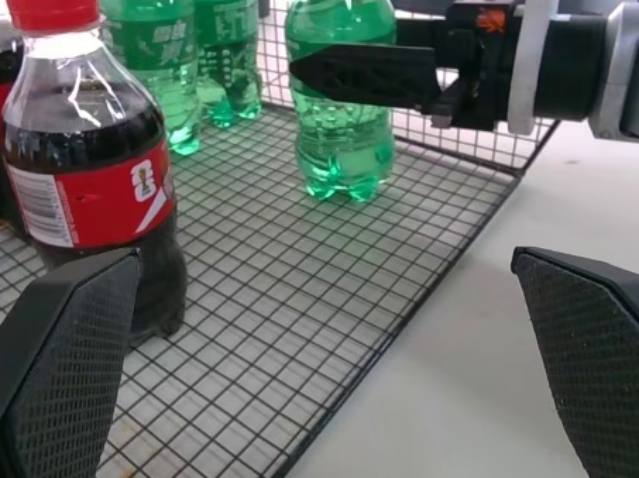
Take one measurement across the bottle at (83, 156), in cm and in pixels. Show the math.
Real size ≈ 5.8 cm
Opposite edges: (8, 168), (166, 144)
Size in the image = sqrt((166 - 8)^2 + (168 - 144)^2) = 160 px
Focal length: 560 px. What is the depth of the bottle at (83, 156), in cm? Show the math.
Distance = focal length * real size / size in the image = 560 * 5.8 / 160 = 20.3 cm
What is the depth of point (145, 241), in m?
0.221
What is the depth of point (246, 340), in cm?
25.7
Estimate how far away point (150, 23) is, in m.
0.332
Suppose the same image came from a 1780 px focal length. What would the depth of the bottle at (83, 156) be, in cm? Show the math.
Distance = focal length * real size / size in the image = 1780 * 5.8 / 160 = 64.5 cm
